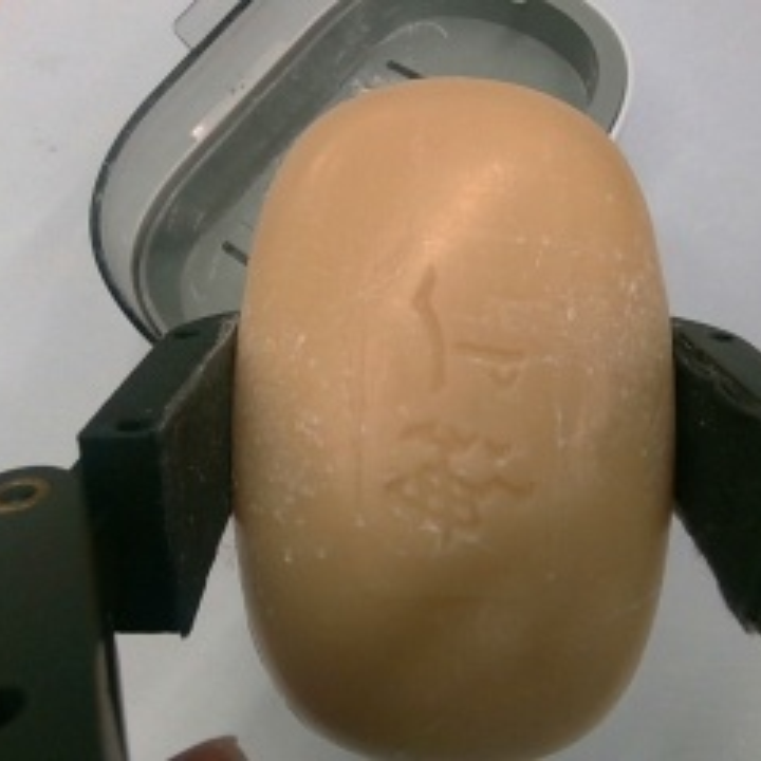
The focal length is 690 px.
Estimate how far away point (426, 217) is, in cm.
8.4
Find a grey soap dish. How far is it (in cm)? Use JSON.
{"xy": [286, 55], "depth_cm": 15.8}
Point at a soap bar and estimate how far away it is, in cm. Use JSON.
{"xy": [455, 366], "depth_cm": 7.9}
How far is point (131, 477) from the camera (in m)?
0.07
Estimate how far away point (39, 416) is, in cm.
19.8
